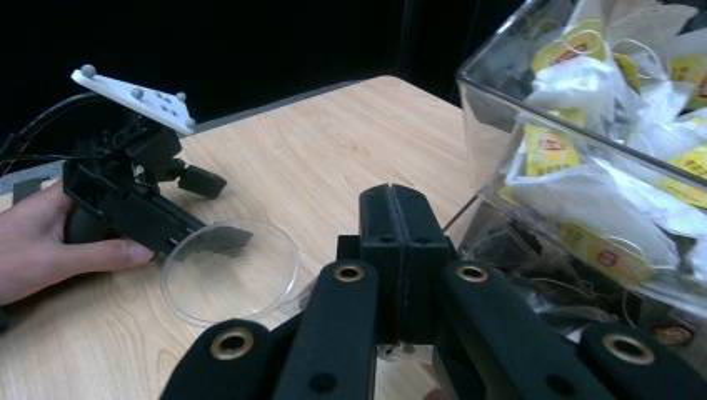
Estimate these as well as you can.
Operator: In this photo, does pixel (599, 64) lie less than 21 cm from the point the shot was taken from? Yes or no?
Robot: yes
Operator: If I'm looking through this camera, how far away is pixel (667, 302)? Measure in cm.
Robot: 13.2 cm
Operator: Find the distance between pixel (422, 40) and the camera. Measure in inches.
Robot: 51.2 in
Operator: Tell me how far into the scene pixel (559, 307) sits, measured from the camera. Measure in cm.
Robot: 18.3 cm
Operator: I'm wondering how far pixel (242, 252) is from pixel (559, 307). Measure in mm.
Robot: 241 mm
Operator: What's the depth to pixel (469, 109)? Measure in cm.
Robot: 13.4 cm
